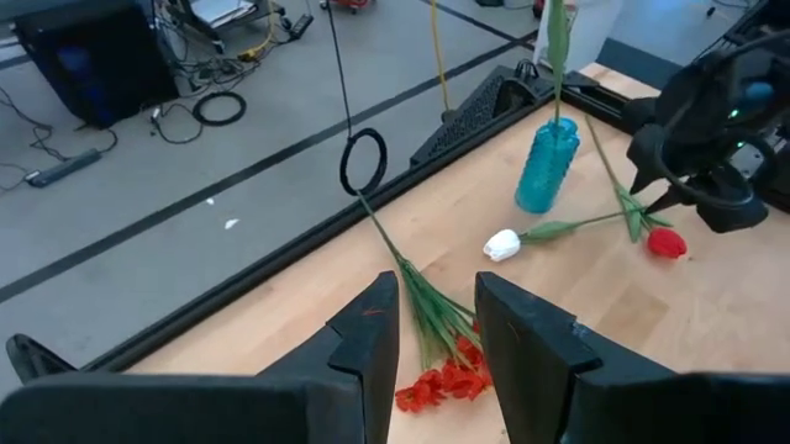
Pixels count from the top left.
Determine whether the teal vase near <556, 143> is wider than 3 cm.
yes
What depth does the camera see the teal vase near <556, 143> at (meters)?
approx. 0.499 m
